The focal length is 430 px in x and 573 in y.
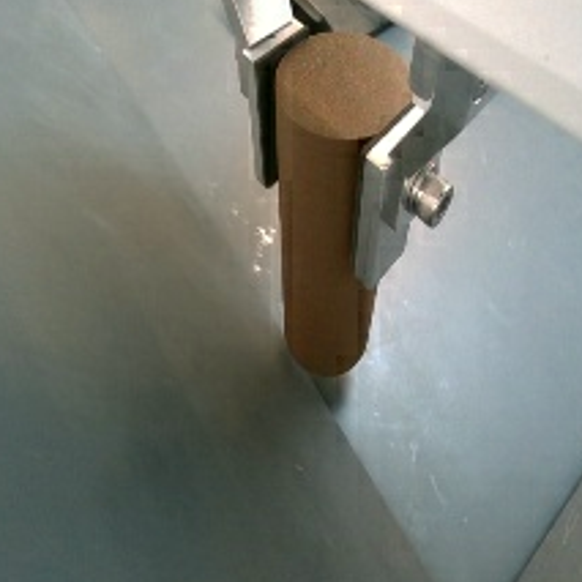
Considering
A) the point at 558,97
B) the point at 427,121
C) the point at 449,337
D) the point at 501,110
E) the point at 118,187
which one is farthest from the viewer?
the point at 501,110

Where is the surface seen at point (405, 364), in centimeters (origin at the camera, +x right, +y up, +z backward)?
(6.1, -2.9, -22.3)

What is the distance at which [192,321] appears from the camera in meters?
0.177

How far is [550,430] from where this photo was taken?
0.209 meters

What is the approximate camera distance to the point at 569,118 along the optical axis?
61 millimetres

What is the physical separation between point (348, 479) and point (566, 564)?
92 mm

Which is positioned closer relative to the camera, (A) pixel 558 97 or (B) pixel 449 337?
(A) pixel 558 97

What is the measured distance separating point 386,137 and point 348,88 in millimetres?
20

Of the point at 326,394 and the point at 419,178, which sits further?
the point at 326,394

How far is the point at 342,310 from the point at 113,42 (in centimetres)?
27.5

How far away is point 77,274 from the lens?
15.2cm

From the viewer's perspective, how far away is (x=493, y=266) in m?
0.248

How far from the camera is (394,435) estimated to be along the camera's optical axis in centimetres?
20.8

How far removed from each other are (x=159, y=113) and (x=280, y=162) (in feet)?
0.650

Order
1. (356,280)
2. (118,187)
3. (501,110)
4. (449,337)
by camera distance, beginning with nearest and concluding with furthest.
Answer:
(356,280)
(118,187)
(449,337)
(501,110)

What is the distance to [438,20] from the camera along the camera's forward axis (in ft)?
0.233

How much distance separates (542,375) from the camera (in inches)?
8.70

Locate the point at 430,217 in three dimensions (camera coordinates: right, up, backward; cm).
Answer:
(3.6, 1.4, -11.0)

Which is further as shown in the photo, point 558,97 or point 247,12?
point 247,12

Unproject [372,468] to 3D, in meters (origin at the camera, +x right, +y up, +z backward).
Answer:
(0.039, -0.064, -0.202)

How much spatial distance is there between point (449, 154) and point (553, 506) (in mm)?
172

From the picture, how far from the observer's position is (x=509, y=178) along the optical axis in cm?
27.6

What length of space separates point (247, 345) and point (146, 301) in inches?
1.93
